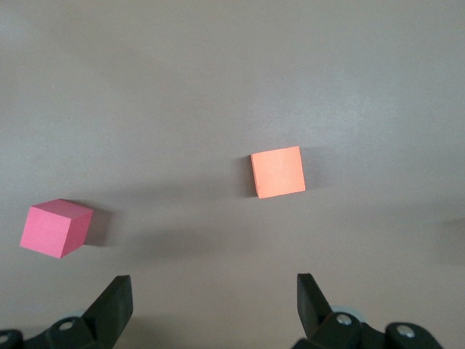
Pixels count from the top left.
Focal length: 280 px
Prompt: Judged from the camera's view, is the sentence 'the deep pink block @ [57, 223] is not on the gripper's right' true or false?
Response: true

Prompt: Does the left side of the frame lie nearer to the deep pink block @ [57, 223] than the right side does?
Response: yes

